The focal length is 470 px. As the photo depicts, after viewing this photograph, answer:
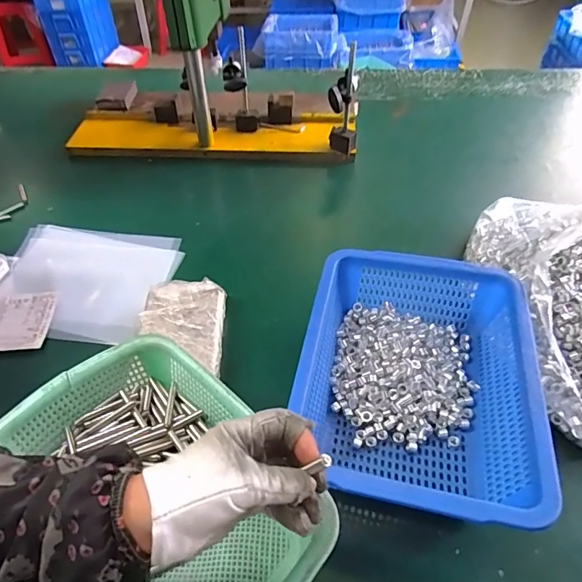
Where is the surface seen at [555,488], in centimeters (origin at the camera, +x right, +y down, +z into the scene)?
(21.5, 16.1, 39.4)

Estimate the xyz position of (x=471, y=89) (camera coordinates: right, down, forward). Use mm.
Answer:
(434, -489, 1184)

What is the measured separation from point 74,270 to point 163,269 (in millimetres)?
150

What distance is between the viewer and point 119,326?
2.160ft

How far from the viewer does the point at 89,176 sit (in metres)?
0.971

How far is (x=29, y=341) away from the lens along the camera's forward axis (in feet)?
2.054

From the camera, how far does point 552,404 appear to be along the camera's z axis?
1.775 feet

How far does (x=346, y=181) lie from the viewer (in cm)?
93.7

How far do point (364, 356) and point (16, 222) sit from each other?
2.308ft

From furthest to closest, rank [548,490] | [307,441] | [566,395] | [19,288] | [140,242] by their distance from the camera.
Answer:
[140,242] → [19,288] → [566,395] → [548,490] → [307,441]

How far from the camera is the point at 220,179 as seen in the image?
0.919 meters

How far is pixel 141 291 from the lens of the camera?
2.281ft

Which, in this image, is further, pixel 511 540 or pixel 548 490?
pixel 511 540

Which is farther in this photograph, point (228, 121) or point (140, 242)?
point (228, 121)

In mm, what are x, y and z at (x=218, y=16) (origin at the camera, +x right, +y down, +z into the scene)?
(-139, -517, 881)

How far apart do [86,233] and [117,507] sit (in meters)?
0.646

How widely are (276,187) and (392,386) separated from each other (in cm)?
47.8

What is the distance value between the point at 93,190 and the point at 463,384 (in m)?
0.800

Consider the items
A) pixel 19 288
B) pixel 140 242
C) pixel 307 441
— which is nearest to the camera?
pixel 307 441

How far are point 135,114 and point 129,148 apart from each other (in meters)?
0.156

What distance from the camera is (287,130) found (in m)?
1.028

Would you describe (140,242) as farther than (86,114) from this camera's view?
No

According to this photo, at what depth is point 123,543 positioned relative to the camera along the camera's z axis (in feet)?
0.839
